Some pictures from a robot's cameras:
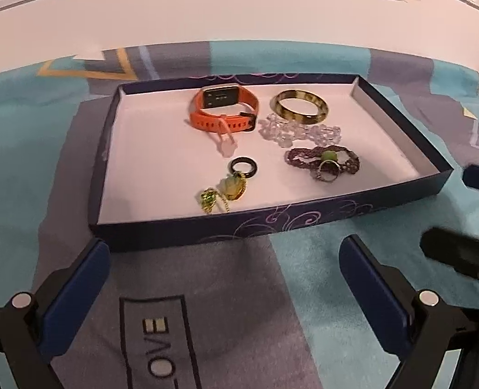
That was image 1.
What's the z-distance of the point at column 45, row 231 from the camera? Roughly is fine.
18 centimetres

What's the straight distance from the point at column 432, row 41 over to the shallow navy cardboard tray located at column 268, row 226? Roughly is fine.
51 centimetres

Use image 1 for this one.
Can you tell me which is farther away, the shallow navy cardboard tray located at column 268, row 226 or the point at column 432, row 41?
the point at column 432, row 41

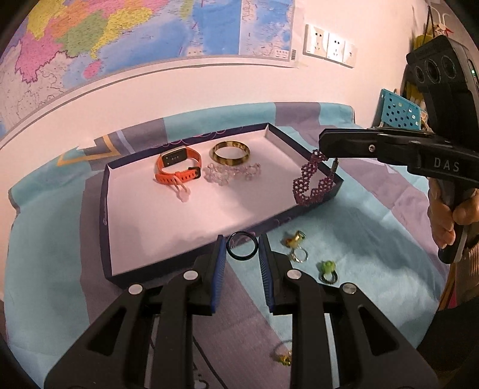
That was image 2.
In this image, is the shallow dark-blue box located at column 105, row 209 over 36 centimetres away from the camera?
no

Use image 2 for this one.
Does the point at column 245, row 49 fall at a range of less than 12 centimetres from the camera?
no

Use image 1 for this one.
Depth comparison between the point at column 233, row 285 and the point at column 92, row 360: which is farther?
the point at column 233, row 285

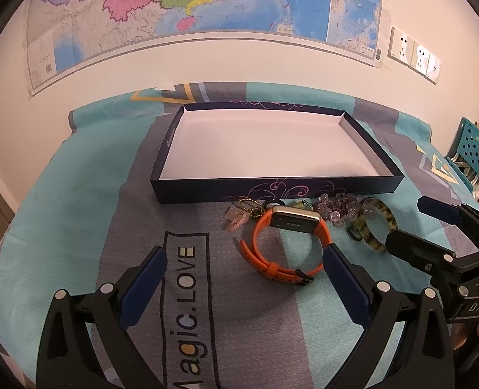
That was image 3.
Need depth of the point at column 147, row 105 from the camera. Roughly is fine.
34 centimetres

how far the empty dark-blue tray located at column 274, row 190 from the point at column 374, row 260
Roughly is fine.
12 centimetres

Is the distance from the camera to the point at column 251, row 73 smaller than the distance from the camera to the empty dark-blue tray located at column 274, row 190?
no

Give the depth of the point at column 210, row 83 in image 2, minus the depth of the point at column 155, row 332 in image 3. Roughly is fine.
21 centimetres

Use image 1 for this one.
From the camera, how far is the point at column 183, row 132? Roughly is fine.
26 centimetres

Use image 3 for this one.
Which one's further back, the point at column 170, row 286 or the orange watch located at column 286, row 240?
the orange watch located at column 286, row 240

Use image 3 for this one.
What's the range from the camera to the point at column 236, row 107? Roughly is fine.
30 centimetres

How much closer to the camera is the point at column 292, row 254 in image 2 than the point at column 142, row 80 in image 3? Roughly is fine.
13 centimetres

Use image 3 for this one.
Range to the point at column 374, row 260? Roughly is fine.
14 centimetres

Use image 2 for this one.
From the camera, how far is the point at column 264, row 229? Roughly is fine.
19 centimetres

